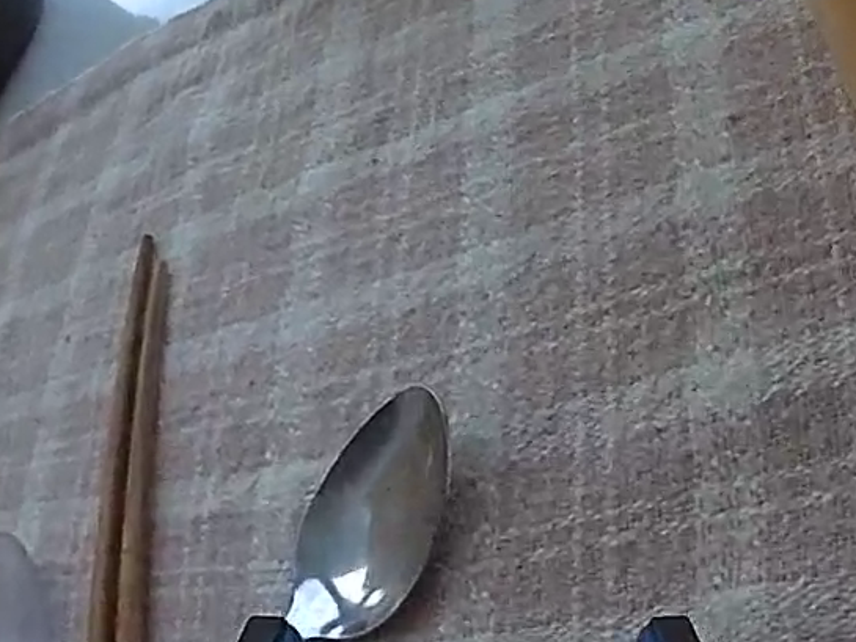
<question>Report the longest visible dimension of the metal spoon at x=371, y=521. Report lengths in meters. Number only.</question>
<answer>0.051</answer>
<question>Please tell me the depth of the metal spoon at x=371, y=521 as seen from the camera. Report lengths in meters. Number only.</question>
<answer>0.174</answer>
